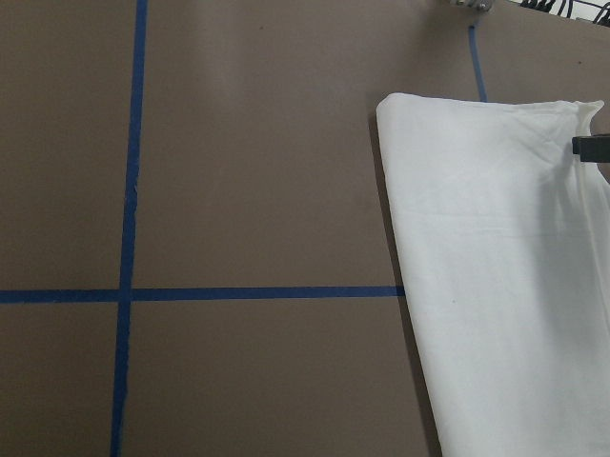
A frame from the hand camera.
The spot at [367, 439] is less than 6.1 inches from camera, true? Answer: no
Judging from the image, how far is the spot at [367, 439] from the spot at [116, 260]? (Unit: inches) Leave out the unit. Answer: 10.1
Checking: how far is the spot at [28, 56] from my camera right now? (Unit: inches) Leave out the unit. Answer: 15.2
Is the spot at [331, 184] located more distant from the camera compared to the spot at [198, 250]? Answer: yes
If I'm looking through this camera, how far away is the spot at [116, 260]? (Unit: inches) Leave out the unit. Answer: 14.2
Does the spot at [538, 128] sit beyond the 30 inches mark from the camera? Answer: no
Need depth of the spot at [559, 122] from the camera. (Unit: inches) Leave out the unit. Answer: 21.8
